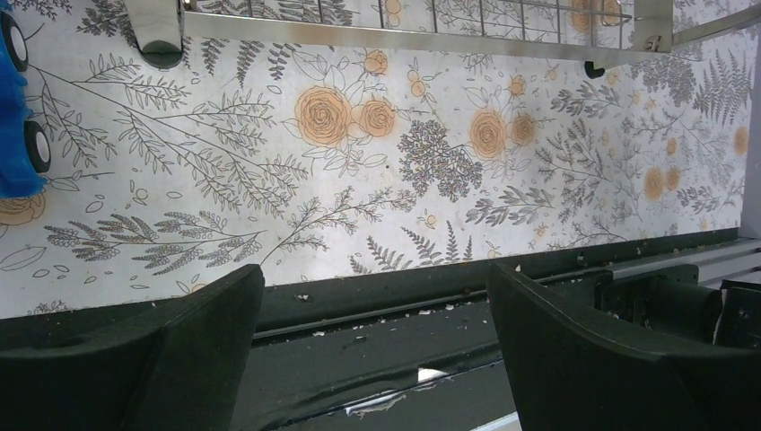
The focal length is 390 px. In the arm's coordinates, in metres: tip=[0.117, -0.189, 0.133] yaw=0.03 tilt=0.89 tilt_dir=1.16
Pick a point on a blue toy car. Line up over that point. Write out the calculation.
Blue toy car: pixel (24, 145)
Going straight down, the gripper lands at: (291, 230)
Offset right in the image ≈ -0.127 m
Offset up in the image ≈ 0.048 m
Image right, in the arm's axes = (cos(yaw), sin(yaw)) = (cos(0.03), sin(0.03)) = (1.000, 0.030)
Image up, in the arm's axes = (-sin(yaw), cos(yaw)) = (-0.030, 1.000)
Move = offset right × image right + offset up × image up = -0.127 × (1.000, 0.030) + 0.048 × (-0.030, 1.000) = (-0.128, 0.044) m
Target = tip + move = (0.117, -0.189) + (-0.128, 0.044) = (-0.011, -0.145) m
Distance to move = √((-0.128)² + 0.044²) = 0.135 m
Lined up already (within 0.02 m)? 0.135 ≥ 0.02, so no
